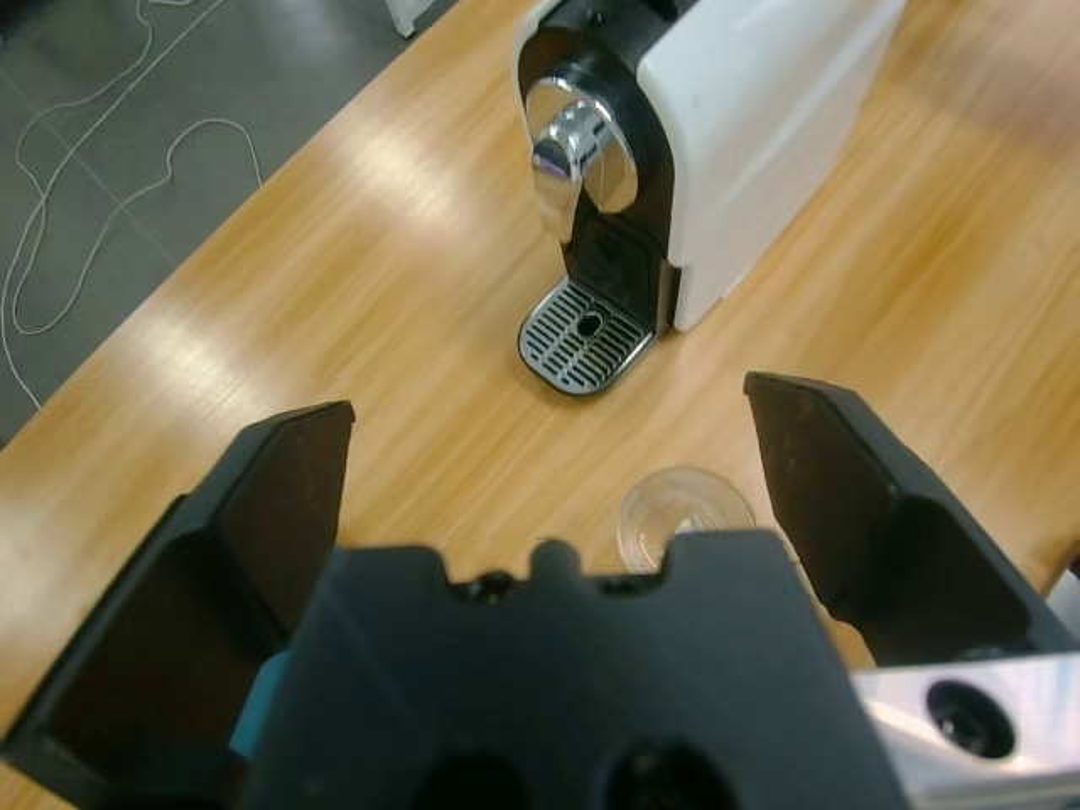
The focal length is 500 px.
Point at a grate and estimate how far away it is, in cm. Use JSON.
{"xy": [586, 334], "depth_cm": 36.2}
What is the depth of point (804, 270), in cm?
37.5
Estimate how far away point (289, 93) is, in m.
1.64
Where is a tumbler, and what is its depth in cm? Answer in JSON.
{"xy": [684, 508], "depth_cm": 34.4}
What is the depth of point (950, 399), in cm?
33.5
